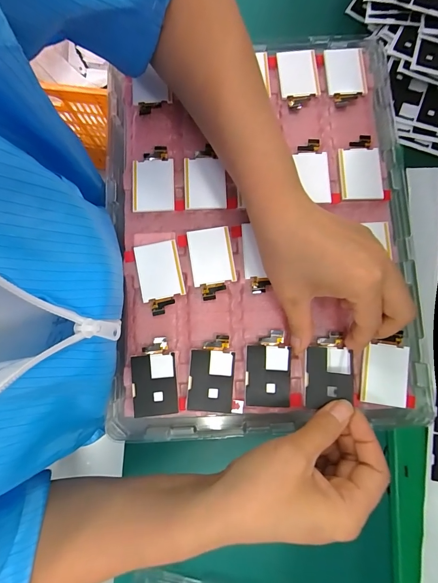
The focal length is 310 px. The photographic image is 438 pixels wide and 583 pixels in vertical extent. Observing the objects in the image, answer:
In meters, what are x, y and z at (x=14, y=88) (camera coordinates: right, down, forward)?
(-0.099, -0.098, 0.149)

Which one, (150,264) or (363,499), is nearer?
(363,499)

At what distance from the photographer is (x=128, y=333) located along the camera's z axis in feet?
0.831

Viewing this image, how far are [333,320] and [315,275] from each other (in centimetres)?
7.1

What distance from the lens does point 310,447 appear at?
0.641 ft

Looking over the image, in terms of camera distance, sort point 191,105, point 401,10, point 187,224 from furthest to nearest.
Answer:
1. point 401,10
2. point 187,224
3. point 191,105

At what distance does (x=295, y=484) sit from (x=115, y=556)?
0.135 metres

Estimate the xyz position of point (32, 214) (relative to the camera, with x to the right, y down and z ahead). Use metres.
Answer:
(-0.095, -0.040, 0.158)

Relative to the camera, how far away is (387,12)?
1.207 ft

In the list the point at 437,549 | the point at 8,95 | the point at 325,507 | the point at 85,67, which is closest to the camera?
the point at 8,95

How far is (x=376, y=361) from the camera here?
24.0cm

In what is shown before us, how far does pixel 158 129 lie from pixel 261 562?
18.02 inches

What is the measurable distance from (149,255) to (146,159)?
8.4cm

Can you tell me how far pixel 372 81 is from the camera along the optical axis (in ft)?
0.930

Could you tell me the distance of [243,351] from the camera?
9.83 inches

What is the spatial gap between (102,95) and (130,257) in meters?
0.750

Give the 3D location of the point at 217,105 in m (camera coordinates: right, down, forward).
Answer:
(-0.001, -0.124, 0.203)

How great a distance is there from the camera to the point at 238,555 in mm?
336

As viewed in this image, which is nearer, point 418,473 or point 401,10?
point 418,473

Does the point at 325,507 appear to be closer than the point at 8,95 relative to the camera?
No

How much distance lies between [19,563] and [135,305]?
195mm

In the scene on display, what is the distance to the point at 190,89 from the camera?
211 mm

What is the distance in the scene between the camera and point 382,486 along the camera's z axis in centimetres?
19.0
